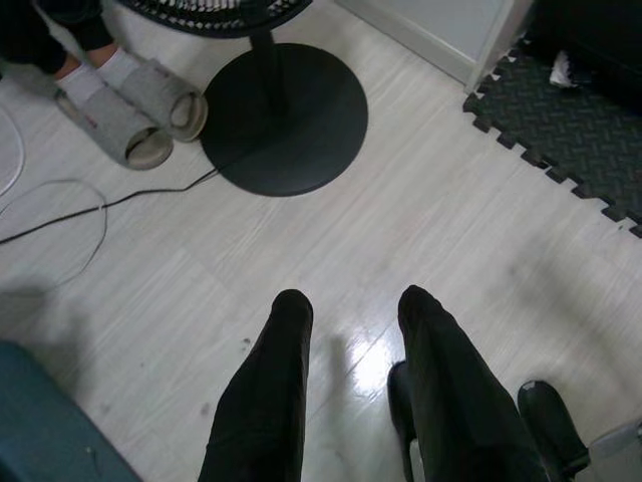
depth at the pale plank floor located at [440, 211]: 70.9 cm
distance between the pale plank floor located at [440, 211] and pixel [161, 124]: 52.5 cm
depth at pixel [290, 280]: 69.0 cm
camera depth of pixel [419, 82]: 77.6 cm
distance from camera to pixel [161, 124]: 74.3 cm
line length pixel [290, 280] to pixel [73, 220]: 41.2 cm
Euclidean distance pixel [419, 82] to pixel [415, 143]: 12.6 cm
